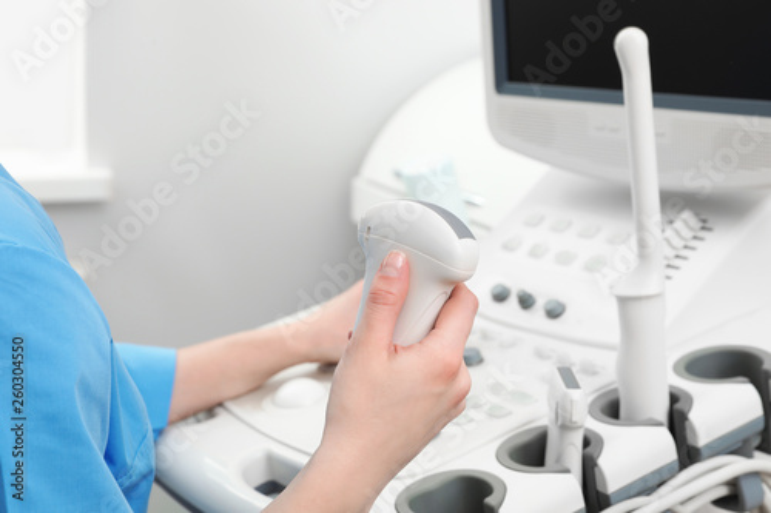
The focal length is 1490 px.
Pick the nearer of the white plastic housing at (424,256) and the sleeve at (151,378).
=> The white plastic housing.
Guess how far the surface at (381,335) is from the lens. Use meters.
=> 0.884m.
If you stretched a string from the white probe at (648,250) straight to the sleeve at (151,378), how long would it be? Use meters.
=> 0.389m.
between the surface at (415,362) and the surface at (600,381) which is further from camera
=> The surface at (600,381).
